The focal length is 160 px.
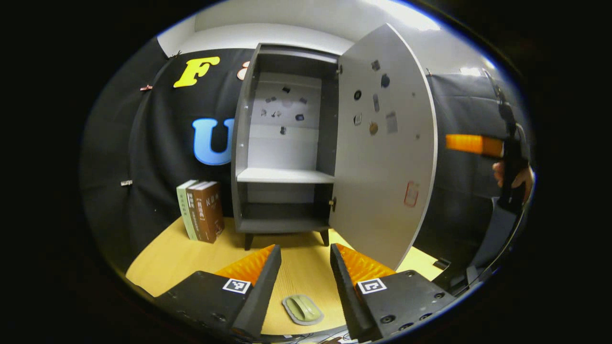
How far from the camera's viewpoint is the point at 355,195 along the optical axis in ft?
1.384

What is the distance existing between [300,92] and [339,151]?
1.635 feet

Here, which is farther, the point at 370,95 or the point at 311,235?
the point at 311,235

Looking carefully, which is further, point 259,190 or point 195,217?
point 259,190

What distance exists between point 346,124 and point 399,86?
243 mm

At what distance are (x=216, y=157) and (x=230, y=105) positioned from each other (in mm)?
372

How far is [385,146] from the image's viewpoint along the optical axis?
12.12 inches

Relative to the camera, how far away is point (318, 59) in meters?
0.486

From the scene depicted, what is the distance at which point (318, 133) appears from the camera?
0.790 meters

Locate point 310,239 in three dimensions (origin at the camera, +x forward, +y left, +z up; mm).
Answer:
(596, -23, -314)

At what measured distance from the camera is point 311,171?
74.5 cm

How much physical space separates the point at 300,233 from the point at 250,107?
0.691 metres

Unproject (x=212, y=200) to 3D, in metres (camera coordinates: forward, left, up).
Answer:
(0.527, 0.371, -0.118)

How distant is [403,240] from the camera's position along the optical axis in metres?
0.236

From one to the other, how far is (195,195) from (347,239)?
21.68 inches

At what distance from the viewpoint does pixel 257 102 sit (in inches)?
27.22

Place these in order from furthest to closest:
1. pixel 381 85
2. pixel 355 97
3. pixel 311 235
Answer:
pixel 311 235 → pixel 355 97 → pixel 381 85

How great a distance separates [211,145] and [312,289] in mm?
901

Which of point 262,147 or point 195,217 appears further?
point 262,147

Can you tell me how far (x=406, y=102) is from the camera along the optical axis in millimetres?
231

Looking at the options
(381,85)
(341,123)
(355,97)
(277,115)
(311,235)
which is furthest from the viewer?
(277,115)

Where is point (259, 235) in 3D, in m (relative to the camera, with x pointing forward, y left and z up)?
(0.592, 0.195, -0.298)

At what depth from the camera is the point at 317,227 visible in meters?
0.531
